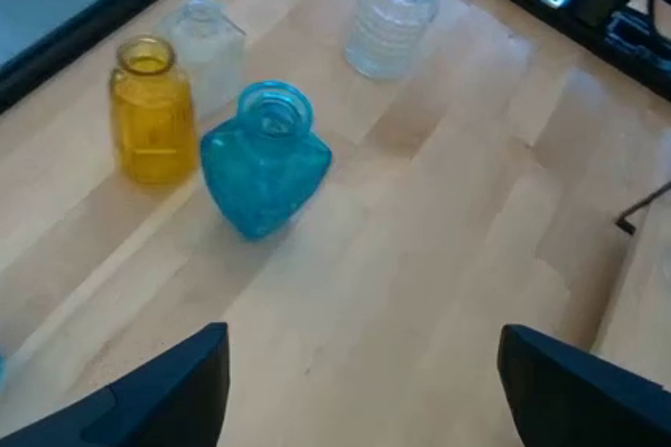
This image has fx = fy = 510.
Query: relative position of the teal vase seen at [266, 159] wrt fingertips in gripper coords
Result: left: 4.3 cm, up: 0.4 cm, forward: 22.4 cm
